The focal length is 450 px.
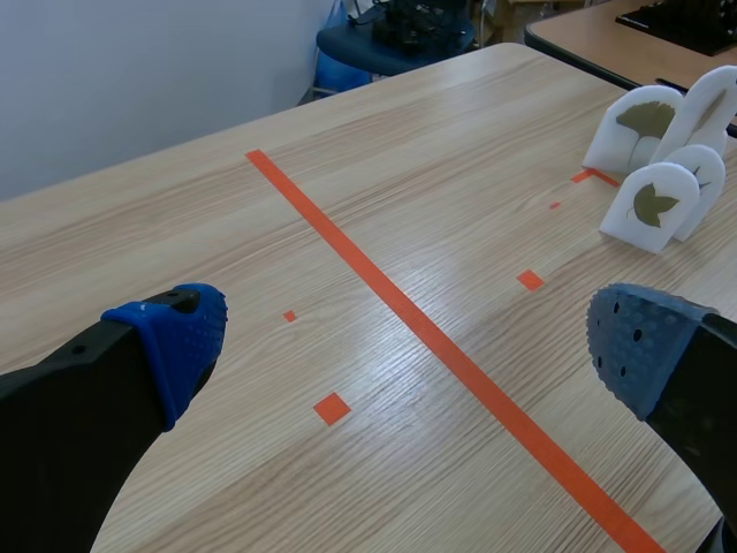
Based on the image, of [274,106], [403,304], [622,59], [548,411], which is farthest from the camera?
[274,106]

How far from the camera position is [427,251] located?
0.431 m

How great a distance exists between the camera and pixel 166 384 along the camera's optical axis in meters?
0.092

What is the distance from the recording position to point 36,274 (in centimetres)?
39.0

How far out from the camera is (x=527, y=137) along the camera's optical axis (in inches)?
22.49

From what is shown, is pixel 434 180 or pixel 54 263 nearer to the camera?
pixel 54 263

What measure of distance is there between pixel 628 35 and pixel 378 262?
2.509 ft

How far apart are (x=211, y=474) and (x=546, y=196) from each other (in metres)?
0.420

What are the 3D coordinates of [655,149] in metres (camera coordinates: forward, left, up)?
(0.488, -0.308, 0.148)

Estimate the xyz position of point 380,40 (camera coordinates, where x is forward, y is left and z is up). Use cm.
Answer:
(143.0, -2.6, 77.6)

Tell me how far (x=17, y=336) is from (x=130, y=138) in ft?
3.258

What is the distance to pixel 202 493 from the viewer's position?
0.284m

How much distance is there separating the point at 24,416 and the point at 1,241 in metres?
0.463

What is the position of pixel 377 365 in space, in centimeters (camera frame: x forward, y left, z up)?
(34.8, -0.4, -6.2)

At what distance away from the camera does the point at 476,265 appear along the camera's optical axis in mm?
422

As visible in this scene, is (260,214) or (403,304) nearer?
(403,304)

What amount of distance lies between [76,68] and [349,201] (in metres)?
0.915

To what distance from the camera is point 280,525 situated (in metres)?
0.274

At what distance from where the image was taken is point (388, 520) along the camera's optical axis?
27.8 centimetres

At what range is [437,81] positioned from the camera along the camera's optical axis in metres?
0.658

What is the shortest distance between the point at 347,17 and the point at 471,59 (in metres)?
1.008

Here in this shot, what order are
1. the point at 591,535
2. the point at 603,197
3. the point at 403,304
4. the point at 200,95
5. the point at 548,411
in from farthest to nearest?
the point at 200,95 > the point at 603,197 > the point at 403,304 > the point at 548,411 > the point at 591,535

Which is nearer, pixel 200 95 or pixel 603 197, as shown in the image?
pixel 603 197
